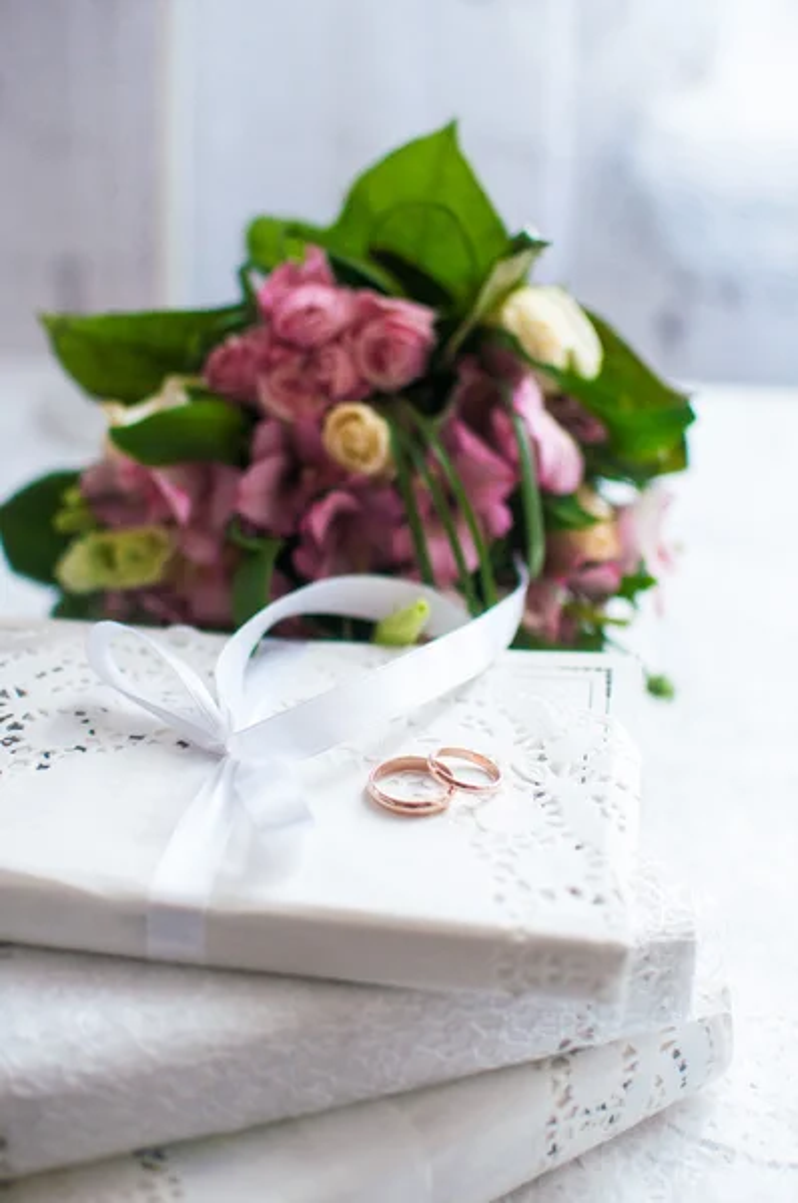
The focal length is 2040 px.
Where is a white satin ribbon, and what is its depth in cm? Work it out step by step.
Position in the image: (289, 724)
Edges: (149, 913), (522, 576)
Apparent size = sqrt((522 - 149)**2 + (913 - 576)**2) = 503 px
Physical size ~ 13.1 cm
Depth = focal length * physical size / apparent size = 2040 * 13.1 / 503 = 53.1 cm
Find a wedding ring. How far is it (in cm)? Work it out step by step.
Position in the image: (408, 803)
Edges: (369, 774), (448, 803)
Apparent size = sqrt((448 - 369)**2 + (803 - 774)**2) = 84 px
Physical size ~ 2.1 cm
Depth = focal length * physical size / apparent size = 2040 * 2.1 / 84 = 51.0 cm
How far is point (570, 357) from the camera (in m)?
0.686
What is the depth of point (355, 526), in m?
0.670
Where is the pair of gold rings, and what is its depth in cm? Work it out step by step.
Position in the image: (438, 776)
Edges: (369, 790), (500, 770)
Apparent size = sqrt((500 - 369)**2 + (790 - 770)**2) = 133 px
Physical size ~ 3.4 cm
Depth = focal length * physical size / apparent size = 2040 * 3.4 / 133 = 52.2 cm
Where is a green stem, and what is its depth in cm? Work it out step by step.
Position in the image: (462, 506)
Edges: (410, 406), (498, 598)
Apparent size = sqrt((498 - 410)**2 + (598 - 406)**2) = 211 px
Physical size ~ 6.7 cm
Depth = focal length * physical size / apparent size = 2040 * 6.7 / 211 = 64.8 cm
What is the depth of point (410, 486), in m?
0.658
